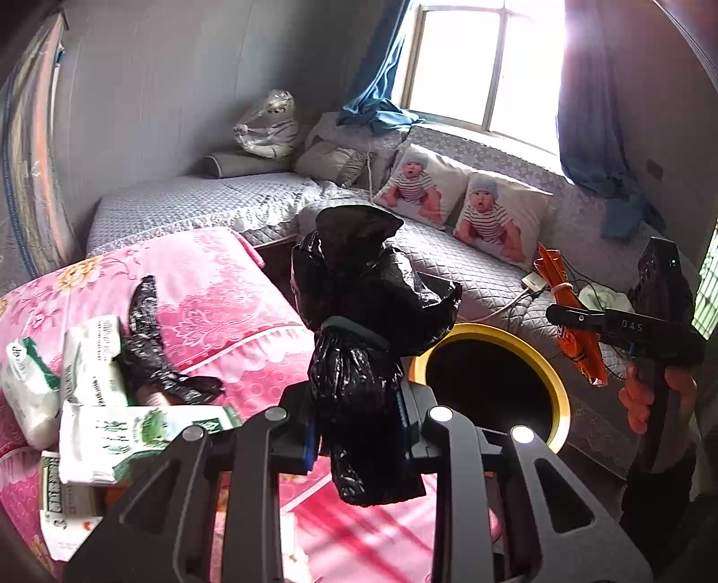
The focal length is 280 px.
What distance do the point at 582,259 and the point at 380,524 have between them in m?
1.29

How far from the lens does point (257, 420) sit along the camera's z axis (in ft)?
0.23

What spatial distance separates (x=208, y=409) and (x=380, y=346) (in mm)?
179

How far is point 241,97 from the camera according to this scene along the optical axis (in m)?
1.46

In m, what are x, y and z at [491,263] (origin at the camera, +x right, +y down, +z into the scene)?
(0.516, -0.111, 0.986)

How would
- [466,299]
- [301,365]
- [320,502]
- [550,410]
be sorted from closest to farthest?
[320,502]
[301,365]
[550,410]
[466,299]

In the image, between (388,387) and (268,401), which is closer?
(388,387)

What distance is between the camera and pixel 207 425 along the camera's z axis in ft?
0.58

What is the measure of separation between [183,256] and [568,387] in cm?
102.3

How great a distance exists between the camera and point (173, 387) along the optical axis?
0.21 m

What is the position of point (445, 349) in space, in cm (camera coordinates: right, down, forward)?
(13.9, 9.4, 42.3)

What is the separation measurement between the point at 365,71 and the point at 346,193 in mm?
963

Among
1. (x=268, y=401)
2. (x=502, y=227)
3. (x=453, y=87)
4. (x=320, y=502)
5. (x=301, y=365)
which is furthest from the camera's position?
(x=453, y=87)

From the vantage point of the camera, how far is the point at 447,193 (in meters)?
1.17

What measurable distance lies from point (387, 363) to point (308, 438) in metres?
0.04

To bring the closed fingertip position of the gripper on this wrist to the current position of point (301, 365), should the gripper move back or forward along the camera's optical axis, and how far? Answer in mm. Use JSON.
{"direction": "forward", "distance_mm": 160}

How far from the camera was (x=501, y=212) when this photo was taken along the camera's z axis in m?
1.02

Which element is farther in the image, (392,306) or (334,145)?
(334,145)

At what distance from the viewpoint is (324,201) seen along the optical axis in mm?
1240

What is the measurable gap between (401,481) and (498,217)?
116.8 cm

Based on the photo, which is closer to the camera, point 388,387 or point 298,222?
point 388,387

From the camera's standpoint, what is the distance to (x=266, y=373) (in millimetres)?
268

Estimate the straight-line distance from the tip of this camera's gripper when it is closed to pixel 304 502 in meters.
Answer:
0.14

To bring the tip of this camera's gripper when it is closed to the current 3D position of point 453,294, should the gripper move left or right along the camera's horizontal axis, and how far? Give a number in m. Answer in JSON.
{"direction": "right", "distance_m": 0.042}

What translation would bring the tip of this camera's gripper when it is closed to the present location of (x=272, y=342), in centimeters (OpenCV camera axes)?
(-10.2, 2.5, 17.8)

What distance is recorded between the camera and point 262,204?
43.26 inches

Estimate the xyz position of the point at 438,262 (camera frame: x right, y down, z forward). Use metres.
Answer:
(0.254, -0.093, 0.855)
